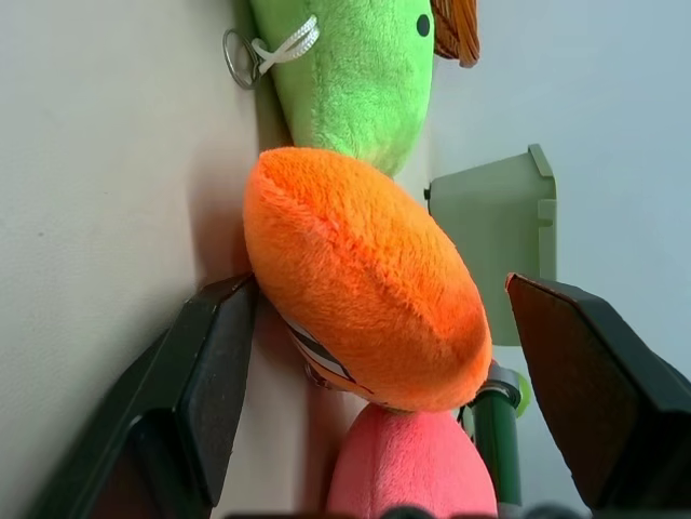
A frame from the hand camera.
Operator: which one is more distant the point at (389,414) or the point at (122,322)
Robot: point at (389,414)
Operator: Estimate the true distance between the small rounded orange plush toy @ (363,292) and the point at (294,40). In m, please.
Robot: 0.076
